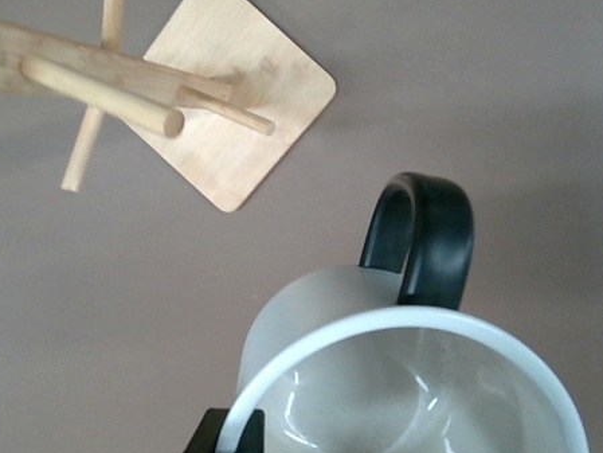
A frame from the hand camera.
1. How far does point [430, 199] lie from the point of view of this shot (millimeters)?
Around 134 millimeters.
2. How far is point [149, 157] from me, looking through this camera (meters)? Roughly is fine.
Around 0.52 meters.
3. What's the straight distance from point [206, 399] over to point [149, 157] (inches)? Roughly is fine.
Around 10 inches.
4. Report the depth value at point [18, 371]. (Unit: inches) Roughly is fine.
Around 23 inches.
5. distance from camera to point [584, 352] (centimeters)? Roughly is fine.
Around 49 centimeters.
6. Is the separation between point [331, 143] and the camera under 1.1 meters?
Yes.
